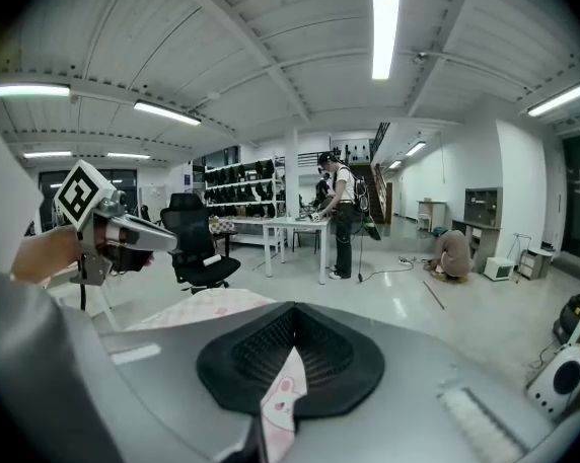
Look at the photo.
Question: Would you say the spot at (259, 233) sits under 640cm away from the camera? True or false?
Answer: true

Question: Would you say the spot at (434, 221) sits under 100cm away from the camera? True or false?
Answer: false

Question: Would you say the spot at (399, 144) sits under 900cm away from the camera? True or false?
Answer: true

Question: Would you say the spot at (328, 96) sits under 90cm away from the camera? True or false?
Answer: false

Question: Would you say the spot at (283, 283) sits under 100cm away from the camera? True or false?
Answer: false

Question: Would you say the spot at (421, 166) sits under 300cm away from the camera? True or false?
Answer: false

